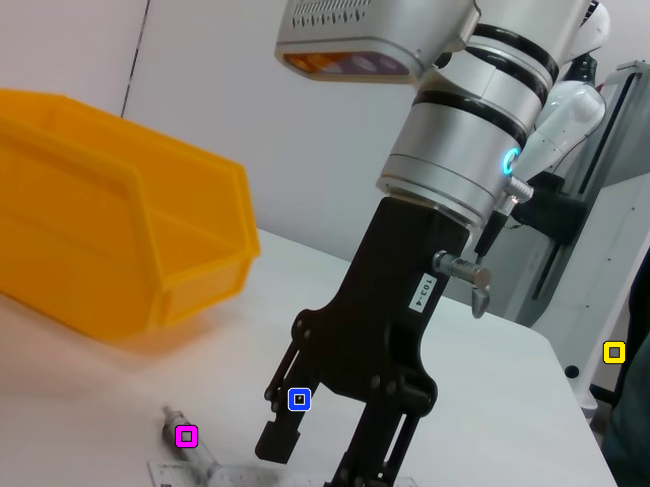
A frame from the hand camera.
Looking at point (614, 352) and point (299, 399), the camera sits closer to point (299, 399).
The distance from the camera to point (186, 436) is 32 centimeters.
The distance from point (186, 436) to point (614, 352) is 227 centimeters.
